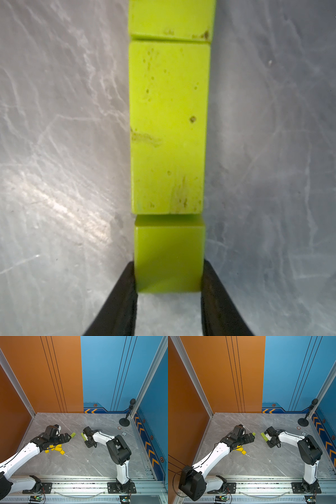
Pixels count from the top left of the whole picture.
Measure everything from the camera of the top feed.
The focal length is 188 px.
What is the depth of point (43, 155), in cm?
8.6
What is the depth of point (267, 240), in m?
0.099
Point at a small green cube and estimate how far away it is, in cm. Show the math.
Pixel: (170, 256)
Edges: (169, 215), (169, 292)
Span in pixels = 292 - 215 = 77 px
Actual span ≈ 3.3 cm
Depth = focal length · actual span / span in pixels = 188 · 3.3 / 77 = 8.1 cm
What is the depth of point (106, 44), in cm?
7.9
